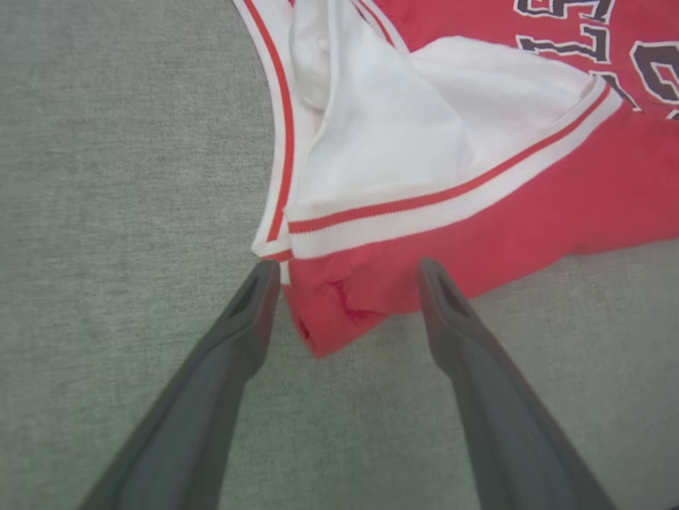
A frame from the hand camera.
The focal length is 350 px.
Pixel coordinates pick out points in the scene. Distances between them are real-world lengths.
Pixel (552, 359) and pixel (200, 397) are 0.14 m apart.
Depth comparison of pixel (200, 397) and pixel (102, 120): the farther is pixel (102, 120).
From where the picture was taken, pixel (178, 302) is about 0.13 m away.
The depth of pixel (552, 359) is 0.14 m.
